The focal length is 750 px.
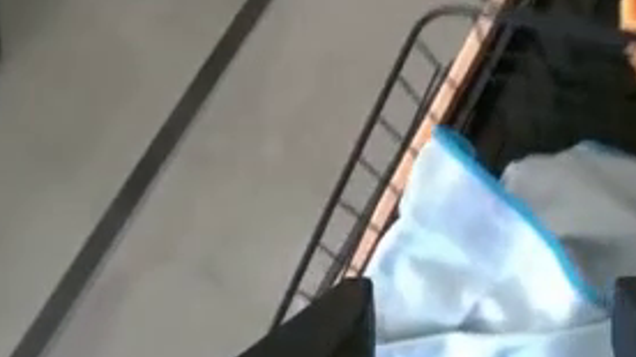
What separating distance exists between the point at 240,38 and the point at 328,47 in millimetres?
258

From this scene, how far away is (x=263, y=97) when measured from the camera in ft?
5.93

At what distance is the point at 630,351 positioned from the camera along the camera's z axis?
0.09 m

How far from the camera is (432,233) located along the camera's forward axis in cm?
41.6

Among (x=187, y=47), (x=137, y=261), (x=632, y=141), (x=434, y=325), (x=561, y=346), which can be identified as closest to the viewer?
(x=561, y=346)

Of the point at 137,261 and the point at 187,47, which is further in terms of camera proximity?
the point at 187,47

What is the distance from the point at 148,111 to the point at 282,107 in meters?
0.38

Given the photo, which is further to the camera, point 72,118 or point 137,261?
point 72,118

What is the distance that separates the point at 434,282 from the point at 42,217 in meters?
1.72

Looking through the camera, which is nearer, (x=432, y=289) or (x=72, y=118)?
(x=432, y=289)

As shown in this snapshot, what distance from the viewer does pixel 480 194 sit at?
0.40 meters

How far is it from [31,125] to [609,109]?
187.5 centimetres

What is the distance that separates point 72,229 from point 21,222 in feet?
0.56

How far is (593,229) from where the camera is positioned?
1.314 ft

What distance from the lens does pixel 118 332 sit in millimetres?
1727

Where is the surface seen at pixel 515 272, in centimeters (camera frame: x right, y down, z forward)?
(10.5, 5.0, 38.6)

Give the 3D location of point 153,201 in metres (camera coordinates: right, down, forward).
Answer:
(-0.378, 0.054, 1.832)

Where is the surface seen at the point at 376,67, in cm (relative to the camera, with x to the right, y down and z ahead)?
(13.9, -25.2, 169.9)

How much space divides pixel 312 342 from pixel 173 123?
1.86m

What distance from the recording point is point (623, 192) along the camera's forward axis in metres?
0.43

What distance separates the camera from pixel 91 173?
195.5 centimetres

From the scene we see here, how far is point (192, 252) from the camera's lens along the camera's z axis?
1.73m

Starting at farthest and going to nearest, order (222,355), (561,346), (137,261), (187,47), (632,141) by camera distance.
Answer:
1. (187,47)
2. (137,261)
3. (222,355)
4. (632,141)
5. (561,346)
